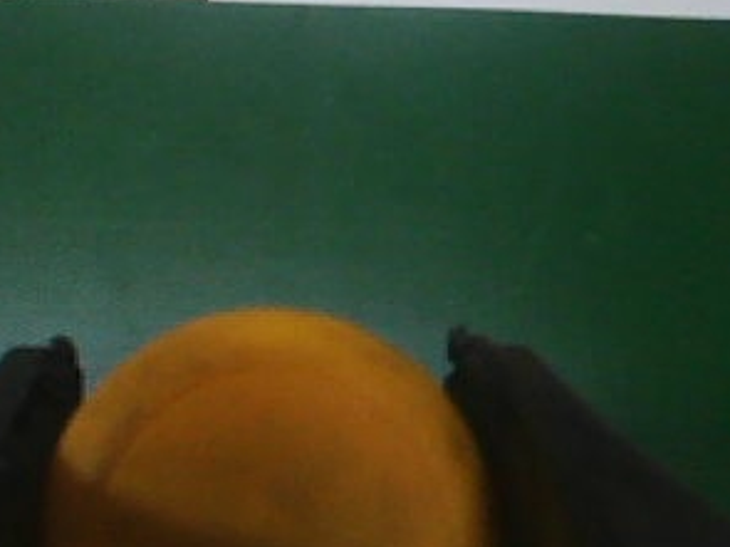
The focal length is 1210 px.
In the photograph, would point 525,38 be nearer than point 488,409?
No

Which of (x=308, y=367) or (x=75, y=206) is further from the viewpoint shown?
(x=75, y=206)

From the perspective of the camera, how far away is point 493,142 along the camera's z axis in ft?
0.710

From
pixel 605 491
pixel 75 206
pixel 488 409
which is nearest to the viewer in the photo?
pixel 605 491

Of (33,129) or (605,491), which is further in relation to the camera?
(33,129)

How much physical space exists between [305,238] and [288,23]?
0.132ft

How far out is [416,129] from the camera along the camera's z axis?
0.215m

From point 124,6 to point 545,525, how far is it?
143mm

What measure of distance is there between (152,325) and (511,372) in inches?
3.94

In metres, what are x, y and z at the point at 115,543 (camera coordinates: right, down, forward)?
(-0.021, 0.022, 0.102)

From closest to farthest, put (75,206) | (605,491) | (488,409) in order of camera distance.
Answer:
(605,491) < (488,409) < (75,206)

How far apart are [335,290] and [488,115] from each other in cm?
4.3

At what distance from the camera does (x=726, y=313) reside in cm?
21.5

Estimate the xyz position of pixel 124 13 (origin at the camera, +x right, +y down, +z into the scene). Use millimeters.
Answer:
(-43, -46, 212)

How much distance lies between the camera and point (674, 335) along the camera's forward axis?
0.213 m

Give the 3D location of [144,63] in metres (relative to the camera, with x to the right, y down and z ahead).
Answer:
(-0.039, -0.037, 0.210)

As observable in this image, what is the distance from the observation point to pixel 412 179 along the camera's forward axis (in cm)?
21.3

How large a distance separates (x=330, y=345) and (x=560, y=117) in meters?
0.119

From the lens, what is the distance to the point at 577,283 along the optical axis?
21.3 centimetres

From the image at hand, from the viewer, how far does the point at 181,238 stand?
20.5cm

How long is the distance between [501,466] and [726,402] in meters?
0.112

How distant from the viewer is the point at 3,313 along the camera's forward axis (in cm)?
19.8

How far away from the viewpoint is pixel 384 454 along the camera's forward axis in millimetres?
106
